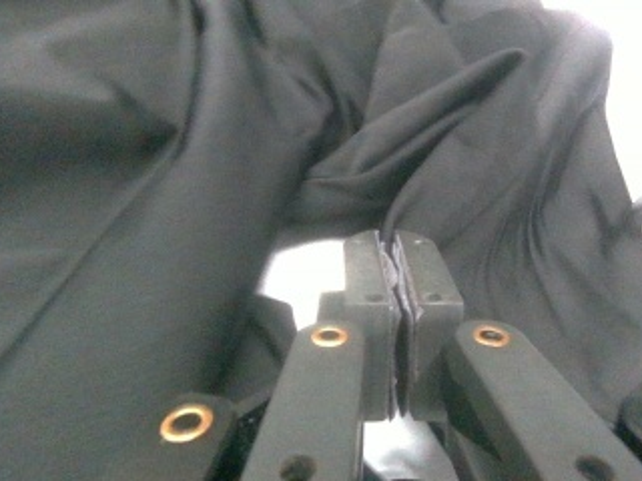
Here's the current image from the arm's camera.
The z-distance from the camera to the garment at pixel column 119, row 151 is 143 millimeters.
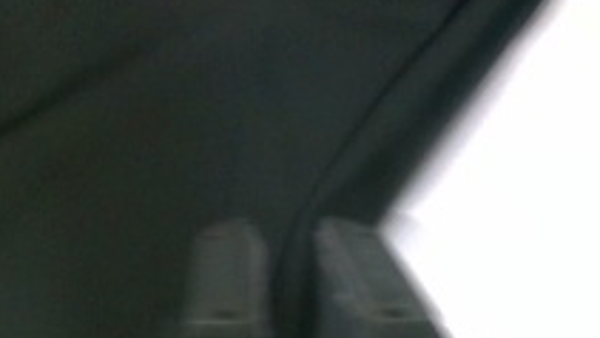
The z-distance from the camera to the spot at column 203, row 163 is 146 millimeters.
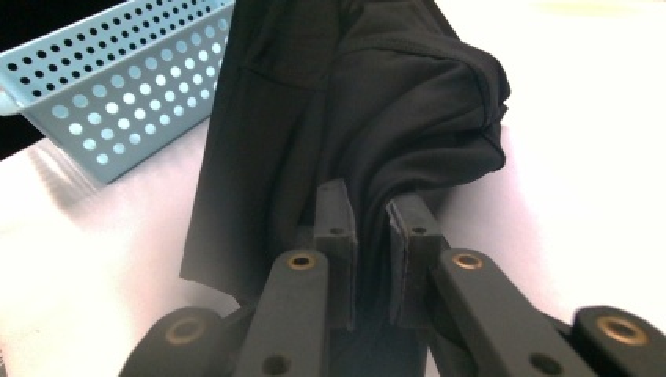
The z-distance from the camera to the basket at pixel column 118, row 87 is 266 millimeters.
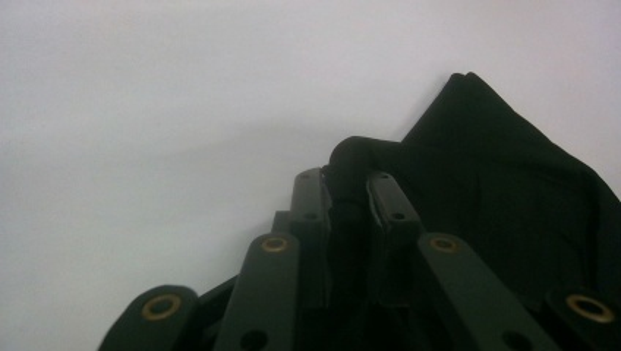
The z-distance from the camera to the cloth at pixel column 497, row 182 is 186 millimeters.
